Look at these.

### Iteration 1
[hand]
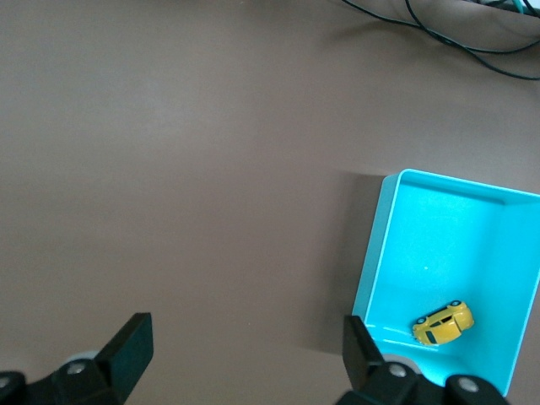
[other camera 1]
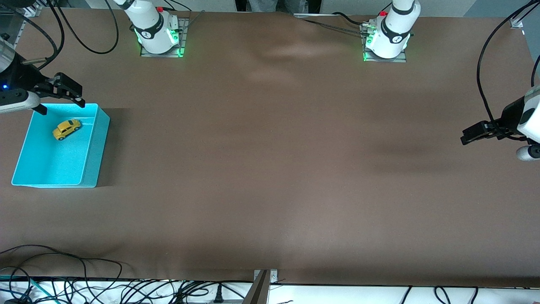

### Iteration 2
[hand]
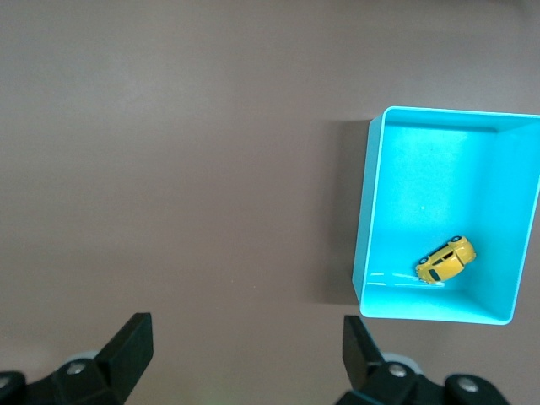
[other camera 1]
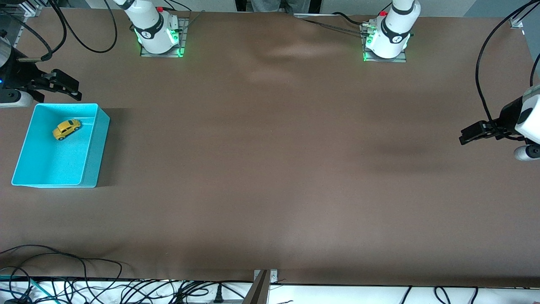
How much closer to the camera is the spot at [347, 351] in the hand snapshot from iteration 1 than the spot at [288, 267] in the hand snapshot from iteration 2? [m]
0.468

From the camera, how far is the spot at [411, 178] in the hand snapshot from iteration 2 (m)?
0.574

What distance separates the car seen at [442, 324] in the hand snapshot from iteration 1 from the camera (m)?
0.561

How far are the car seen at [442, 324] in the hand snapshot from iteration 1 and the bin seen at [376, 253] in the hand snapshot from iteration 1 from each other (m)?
0.191

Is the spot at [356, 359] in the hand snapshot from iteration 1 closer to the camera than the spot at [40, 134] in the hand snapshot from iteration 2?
yes

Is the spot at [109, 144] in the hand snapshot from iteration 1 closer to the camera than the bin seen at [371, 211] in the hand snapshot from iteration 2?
no

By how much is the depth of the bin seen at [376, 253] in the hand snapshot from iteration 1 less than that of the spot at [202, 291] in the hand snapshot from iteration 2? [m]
0.103

